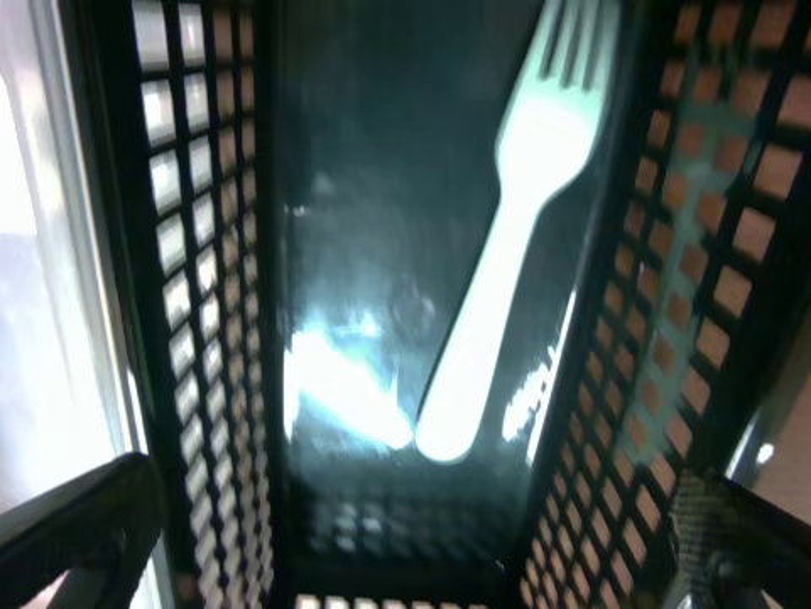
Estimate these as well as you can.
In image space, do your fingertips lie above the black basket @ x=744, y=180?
No.
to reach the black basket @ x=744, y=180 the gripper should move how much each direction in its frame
6.7 cm right, 4.8 cm up and 3.9 cm forward in the hand's frame.
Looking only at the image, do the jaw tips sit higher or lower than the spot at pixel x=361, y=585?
In the image, the jaw tips appear higher than the spot at pixel x=361, y=585.
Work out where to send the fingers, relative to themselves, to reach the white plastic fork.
Roughly 4.2 cm right, 6.4 cm up and 9.5 cm forward.
